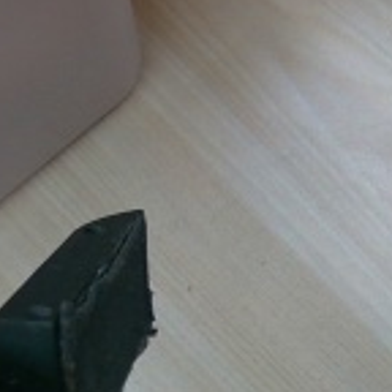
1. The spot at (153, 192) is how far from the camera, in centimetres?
approx. 22.4 centimetres
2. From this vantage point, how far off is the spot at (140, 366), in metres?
approx. 0.209 metres
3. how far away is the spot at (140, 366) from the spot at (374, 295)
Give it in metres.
approx. 0.087 metres
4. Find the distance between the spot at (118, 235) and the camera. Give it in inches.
approx. 3.6 inches
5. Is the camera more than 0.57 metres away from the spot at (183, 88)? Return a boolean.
false
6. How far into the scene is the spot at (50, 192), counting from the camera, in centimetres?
approx. 22.5 centimetres
